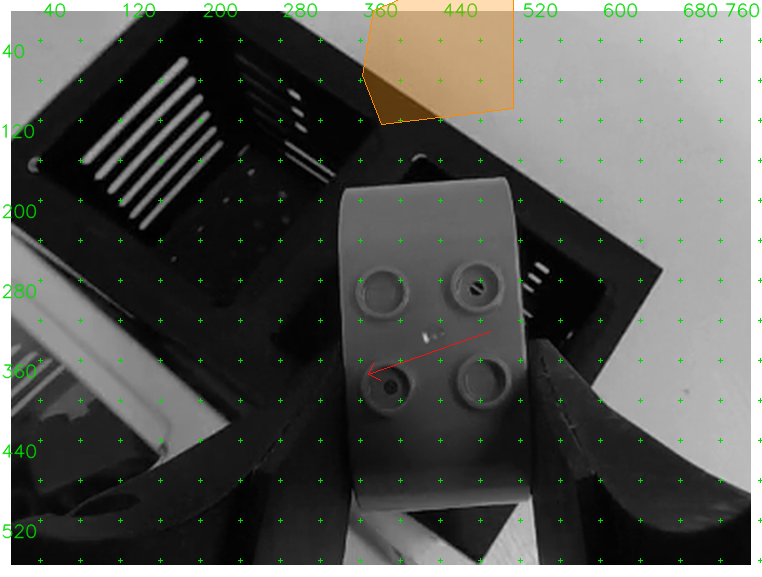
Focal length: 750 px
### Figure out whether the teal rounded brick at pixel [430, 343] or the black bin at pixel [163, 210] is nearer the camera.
Of the black bin at pixel [163, 210] and the teal rounded brick at pixel [430, 343], the lower depth value goes to the teal rounded brick.

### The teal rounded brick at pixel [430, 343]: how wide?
The span of the teal rounded brick at pixel [430, 343] from edge to edge is 32 millimeters.

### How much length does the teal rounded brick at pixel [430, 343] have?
Measured along its longest side, the teal rounded brick at pixel [430, 343] is about 60 millimeters.

